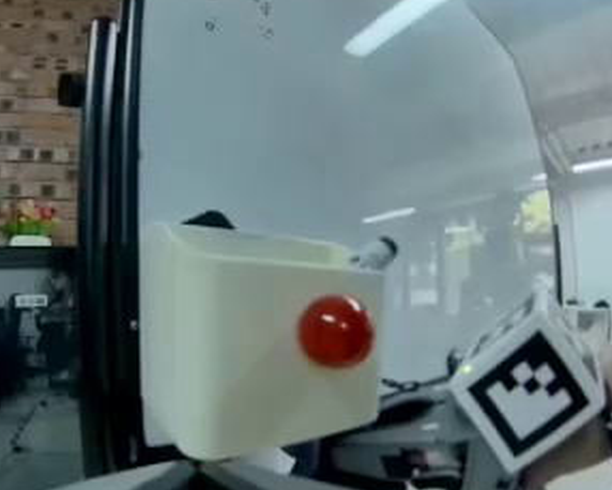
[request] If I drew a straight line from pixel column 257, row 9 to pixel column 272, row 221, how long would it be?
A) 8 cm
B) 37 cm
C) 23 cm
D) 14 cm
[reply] C
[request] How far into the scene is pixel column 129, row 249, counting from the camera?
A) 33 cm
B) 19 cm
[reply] B
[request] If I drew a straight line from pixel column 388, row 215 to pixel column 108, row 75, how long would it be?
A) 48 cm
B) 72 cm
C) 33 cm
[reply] C
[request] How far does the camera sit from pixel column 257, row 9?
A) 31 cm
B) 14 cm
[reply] A
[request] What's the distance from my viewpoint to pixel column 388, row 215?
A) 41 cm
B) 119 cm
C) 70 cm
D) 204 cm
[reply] A
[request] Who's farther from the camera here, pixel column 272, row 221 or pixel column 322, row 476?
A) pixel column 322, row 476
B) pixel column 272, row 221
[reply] B
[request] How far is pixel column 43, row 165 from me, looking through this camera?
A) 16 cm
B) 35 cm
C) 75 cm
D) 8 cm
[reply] C
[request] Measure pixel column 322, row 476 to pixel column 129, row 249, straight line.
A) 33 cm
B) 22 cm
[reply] B
